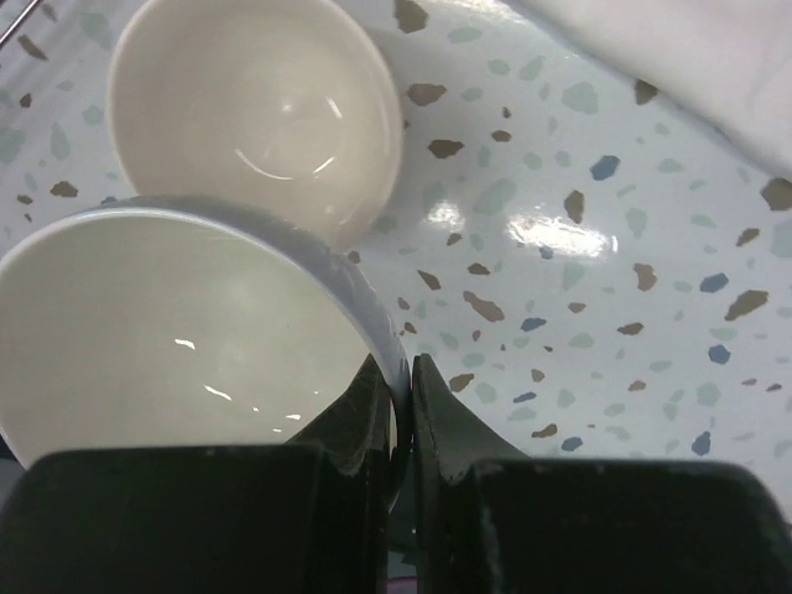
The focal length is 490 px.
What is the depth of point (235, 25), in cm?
19.8
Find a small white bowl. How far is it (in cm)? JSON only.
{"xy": [254, 102], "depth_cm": 24.0}
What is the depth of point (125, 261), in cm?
14.3
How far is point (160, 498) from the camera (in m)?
0.03
